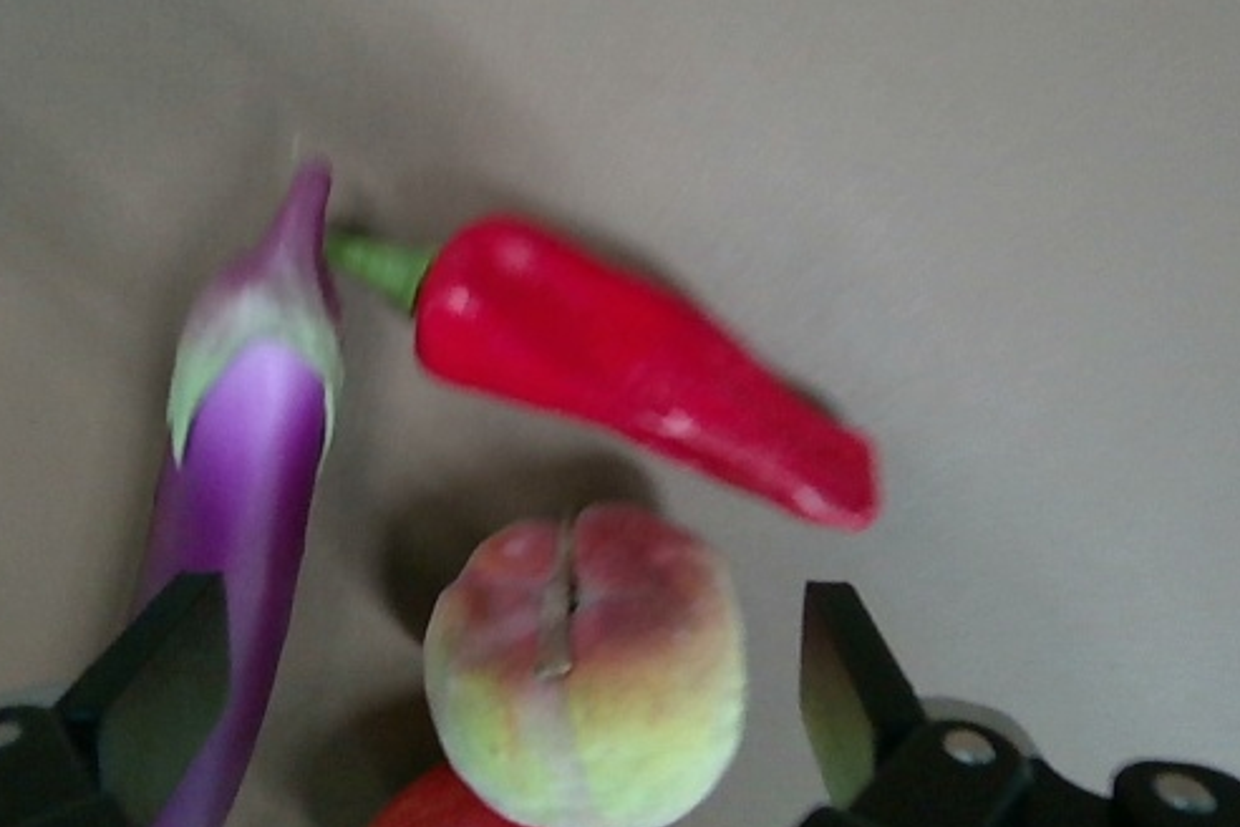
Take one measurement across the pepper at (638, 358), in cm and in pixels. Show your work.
Actual size ≈ 15.6 cm
Opposite edges: (327, 238), (870, 448)
Apparent size = √((870 − 327)² + (448 − 238)²) = 582 px
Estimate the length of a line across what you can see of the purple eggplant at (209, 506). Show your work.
Actual size ≈ 3.5 cm
Opposite edges: (157, 498), (307, 523)
Apparent size = √((307 − 157)² + (523 − 498)²) = 152 px
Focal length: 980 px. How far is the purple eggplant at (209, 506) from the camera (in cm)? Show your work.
Depth = focal length × actual size / apparent size = 980 × 3.5 / 152 = 22.6 cm
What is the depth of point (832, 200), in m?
0.26
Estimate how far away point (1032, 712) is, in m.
0.31
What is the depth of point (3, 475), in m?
0.25
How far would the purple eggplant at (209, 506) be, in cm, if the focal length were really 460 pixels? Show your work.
Depth = focal length × actual size / apparent size = 460 × 3.5 / 152 = 10.6 cm
